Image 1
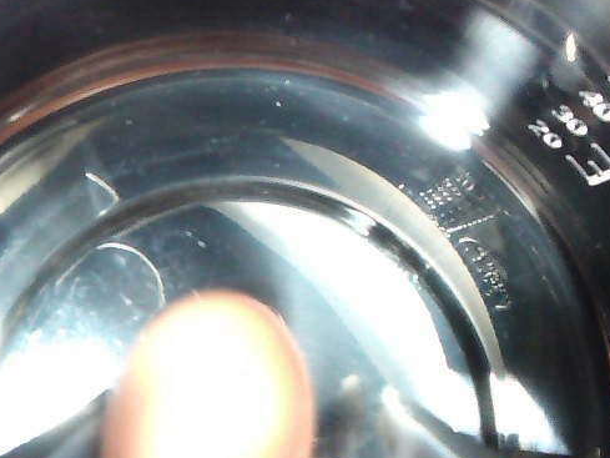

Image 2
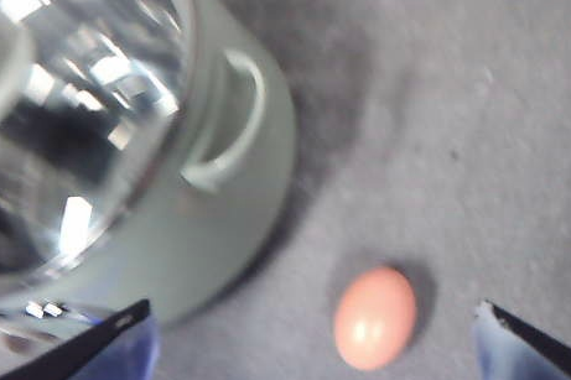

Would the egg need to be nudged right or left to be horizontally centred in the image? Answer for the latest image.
Left
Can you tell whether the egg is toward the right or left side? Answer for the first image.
Left
